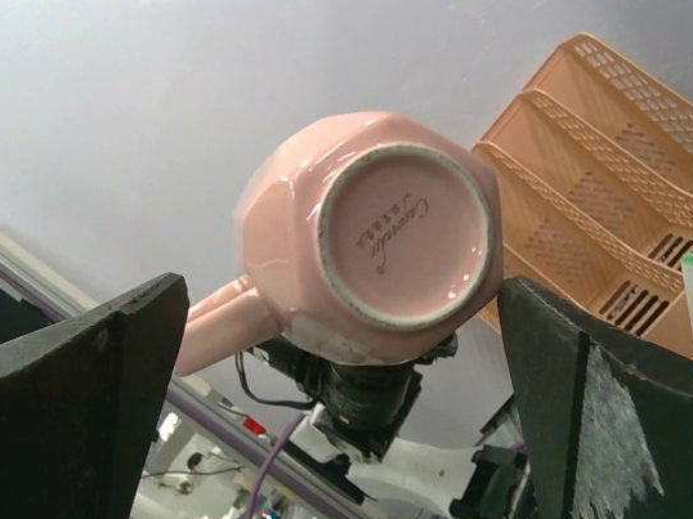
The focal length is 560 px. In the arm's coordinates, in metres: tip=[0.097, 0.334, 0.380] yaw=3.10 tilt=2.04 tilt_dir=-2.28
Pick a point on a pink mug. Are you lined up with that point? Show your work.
Pink mug: pixel (370, 210)
Where the gripper would land if lowered vertically: (340, 288)
Offset right in the picture ~ 0.021 m
Offset up in the picture ~ -0.011 m, ignoring height (the point only appears above the landing spot because of the viewpoint)
Picture right, in the arm's axes = (cos(yaw), sin(yaw)) = (cos(3.10), sin(3.10)) = (-0.999, 0.042)
Picture up, in the arm's axes = (-sin(yaw), cos(yaw)) = (-0.042, -0.999)
Move = offset right * picture right + offset up * picture up = 0.021 * (-0.999, 0.042) + (-0.011) * (-0.042, -0.999) = (-0.021, 0.012) m
Target = tip + move = (0.097, 0.334) + (-0.021, 0.012) = (0.076, 0.346) m
Distance to move = sqrt((-0.021)**2 + 0.012**2) = 0.024 m
Lined up (within 0.02 m)? 0.024 >= 0.02, so no
